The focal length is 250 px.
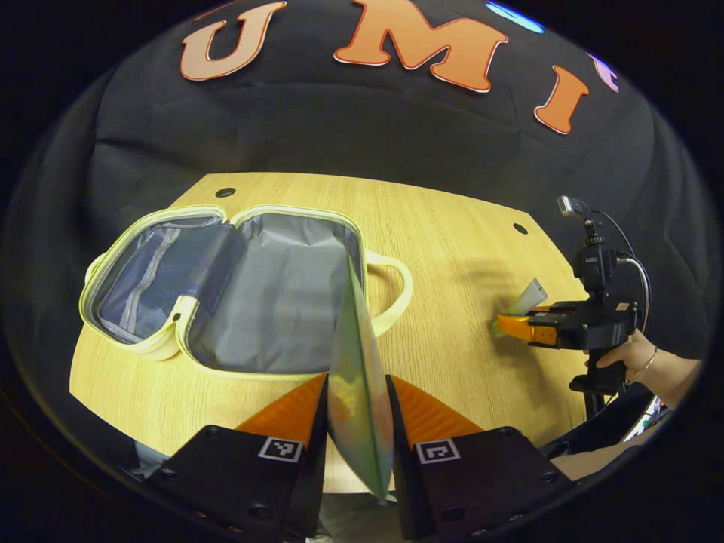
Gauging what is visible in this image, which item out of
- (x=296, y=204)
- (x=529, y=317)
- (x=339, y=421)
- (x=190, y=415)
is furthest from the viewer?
(x=296, y=204)

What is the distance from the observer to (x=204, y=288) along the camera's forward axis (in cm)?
25.4

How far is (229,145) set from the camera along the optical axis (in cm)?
52.5

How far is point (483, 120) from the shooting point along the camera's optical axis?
0.450m

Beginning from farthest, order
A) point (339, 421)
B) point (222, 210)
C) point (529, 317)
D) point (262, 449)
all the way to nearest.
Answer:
point (222, 210), point (529, 317), point (339, 421), point (262, 449)

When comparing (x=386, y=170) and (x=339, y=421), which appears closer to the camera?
(x=339, y=421)

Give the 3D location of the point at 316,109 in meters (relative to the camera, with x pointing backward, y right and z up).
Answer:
(-0.473, -0.113, 0.465)

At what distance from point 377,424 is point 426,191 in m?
0.696

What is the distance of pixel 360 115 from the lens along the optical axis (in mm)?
490

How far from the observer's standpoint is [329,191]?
1.901 ft

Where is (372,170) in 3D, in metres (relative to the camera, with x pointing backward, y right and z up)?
(-0.621, 0.031, 0.322)

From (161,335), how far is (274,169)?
0.583 metres

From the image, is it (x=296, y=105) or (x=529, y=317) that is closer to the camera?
(x=529, y=317)

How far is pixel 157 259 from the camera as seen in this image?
30.1 centimetres

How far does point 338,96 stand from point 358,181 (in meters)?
0.283

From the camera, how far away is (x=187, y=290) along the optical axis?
0.771ft

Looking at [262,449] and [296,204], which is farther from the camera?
[296,204]

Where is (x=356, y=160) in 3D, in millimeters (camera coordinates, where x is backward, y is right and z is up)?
(-595, -15, 345)

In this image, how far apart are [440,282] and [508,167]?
0.503 meters

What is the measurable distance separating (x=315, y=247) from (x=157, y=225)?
1.087ft

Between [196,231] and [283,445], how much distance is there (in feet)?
1.422

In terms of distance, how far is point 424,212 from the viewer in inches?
22.71

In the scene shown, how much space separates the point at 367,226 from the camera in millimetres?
503
